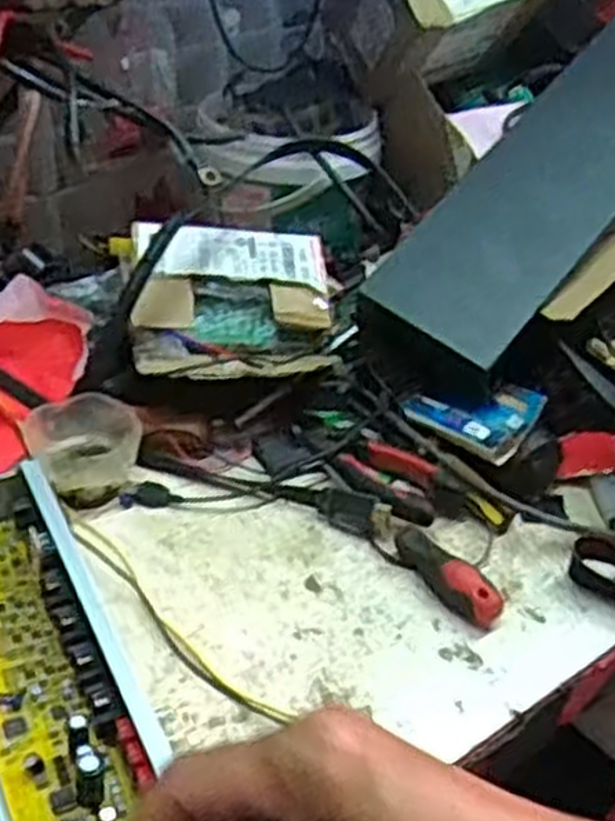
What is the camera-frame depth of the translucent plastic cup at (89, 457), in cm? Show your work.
Edge pixels: (21, 433), (143, 433)
Physical span across the line of sight ≈ 7.5 cm
Span in the image = 143 - 21 = 122 px
Focal length ≈ 1020 px
Distance = focal length × physical span / span in the image = 1020 × 7.5 / 122 = 62.7 cm
